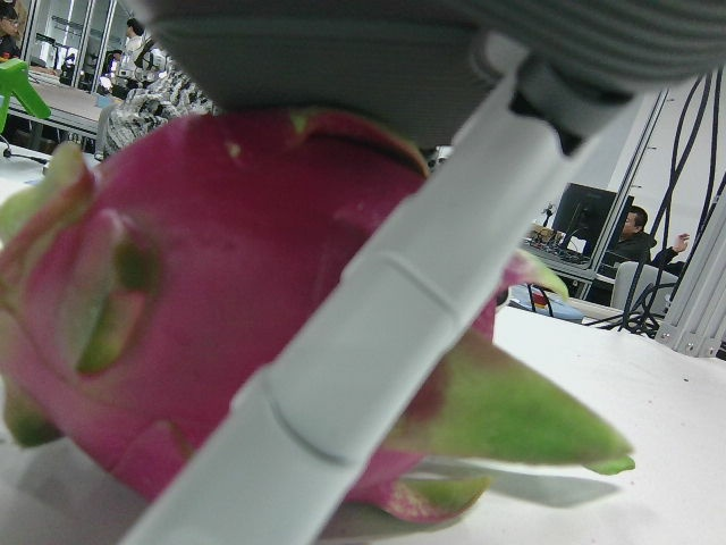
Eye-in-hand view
Locate the fruit with one point. Answer: column 193, row 295
farther from camera: pixel column 352, row 468 or pixel column 275, row 267? Tell me briefly. Answer: Pixel column 275, row 267 is further away.
